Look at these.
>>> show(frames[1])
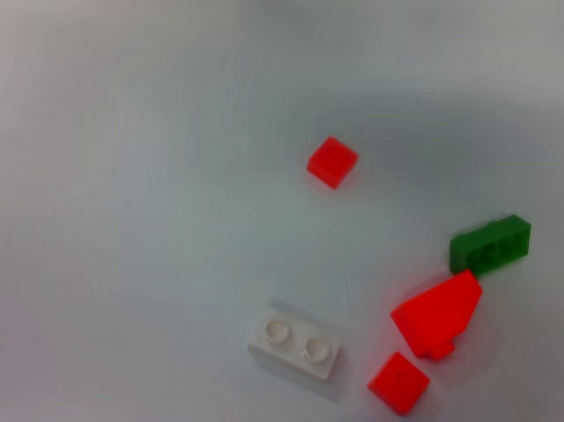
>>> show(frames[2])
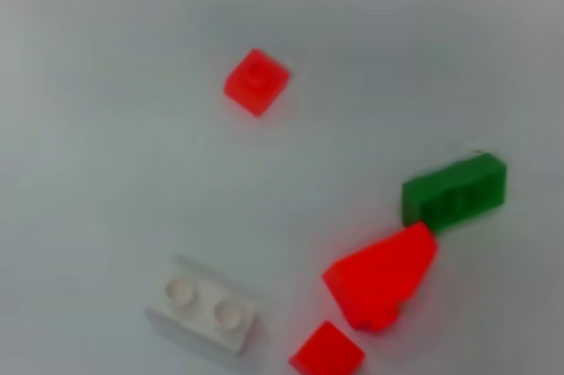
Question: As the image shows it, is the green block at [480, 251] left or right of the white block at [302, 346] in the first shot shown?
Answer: Right

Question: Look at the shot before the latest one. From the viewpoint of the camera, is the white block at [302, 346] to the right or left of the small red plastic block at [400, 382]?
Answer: Left

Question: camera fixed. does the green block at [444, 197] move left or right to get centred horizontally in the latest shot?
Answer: Left

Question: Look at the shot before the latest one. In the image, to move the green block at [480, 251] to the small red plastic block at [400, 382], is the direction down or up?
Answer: Down

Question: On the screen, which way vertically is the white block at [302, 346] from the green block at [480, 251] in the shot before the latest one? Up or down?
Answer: Down

